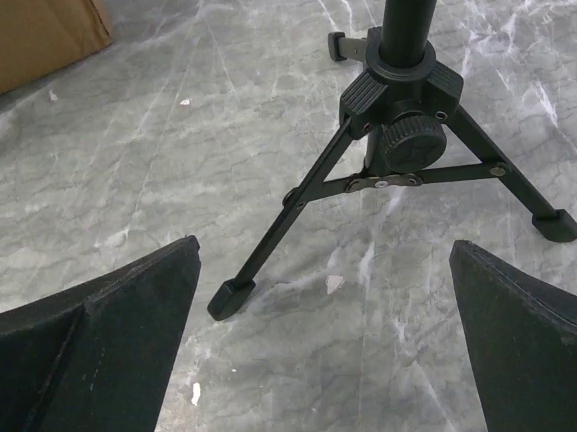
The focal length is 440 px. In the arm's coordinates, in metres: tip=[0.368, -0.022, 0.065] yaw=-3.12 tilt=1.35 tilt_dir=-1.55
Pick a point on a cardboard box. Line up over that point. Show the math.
Cardboard box: at (6, 12)
Going straight down, the gripper lands at: (328, 293)
Error right in the picture ≈ -0.157 m
Error up in the picture ≈ 0.123 m
Picture right, in the arm's axes = (cos(yaw), sin(yaw)) = (cos(-3.12), sin(-3.12)) = (-1.000, -0.022)
Picture up, in the arm's axes = (-sin(yaw), cos(yaw)) = (0.022, -1.000)
Move = error right × picture right + error up × picture up = -0.157 × (-1.000, -0.022) + 0.123 × (0.022, -1.000) = (0.160, -0.120) m
New position = tip + move = (0.368, -0.022) + (0.160, -0.120) = (0.528, -0.142) m
Distance to move = √(0.160² + (-0.120)²) = 0.200 m
Lined up already (within 0.02 m)? 0.200 ≥ 0.02, so no
